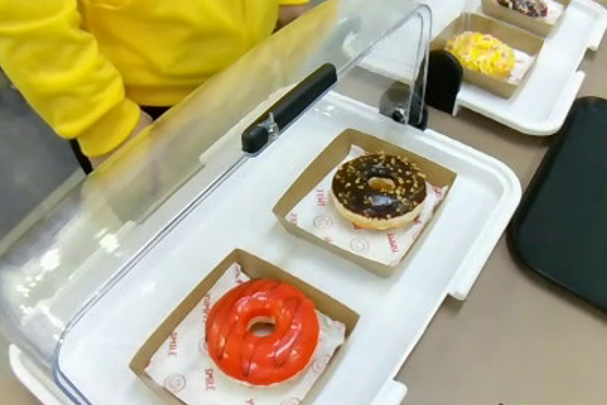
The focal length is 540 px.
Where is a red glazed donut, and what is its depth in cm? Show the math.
Location: (260, 360)
Edge pixels: (224, 294), (301, 370)
Size in the image = sqrt((301 - 224)^2 + (370 - 294)^2) = 108 px
Real size ≈ 8.6 cm
Distance = focal length * real size / size in the image = 540 * 8.6 / 108 = 43.0 cm
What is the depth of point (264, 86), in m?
0.367
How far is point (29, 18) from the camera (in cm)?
47.1
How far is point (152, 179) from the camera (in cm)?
30.6
